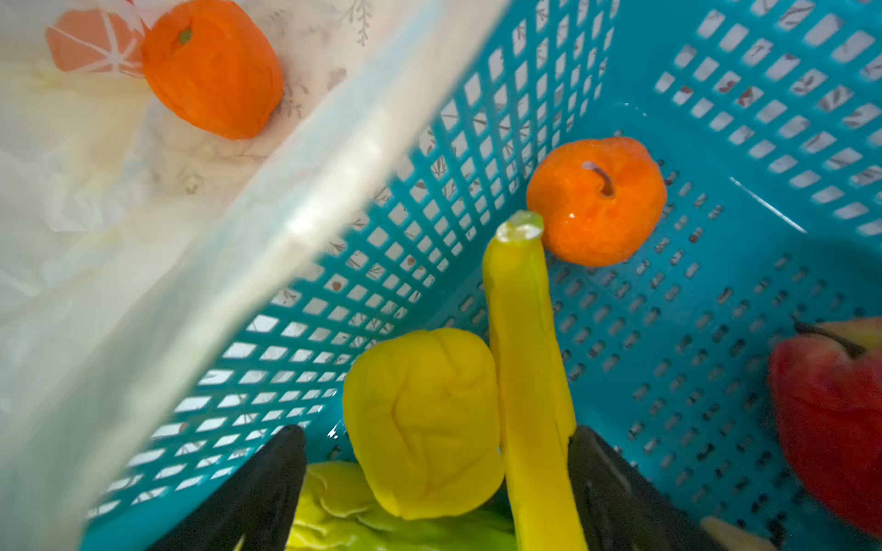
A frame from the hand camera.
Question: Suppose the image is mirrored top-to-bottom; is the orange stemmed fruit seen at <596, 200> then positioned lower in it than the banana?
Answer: yes

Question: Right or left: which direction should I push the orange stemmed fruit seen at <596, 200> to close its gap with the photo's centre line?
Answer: left

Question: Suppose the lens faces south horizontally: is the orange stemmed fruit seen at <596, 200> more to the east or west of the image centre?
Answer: west

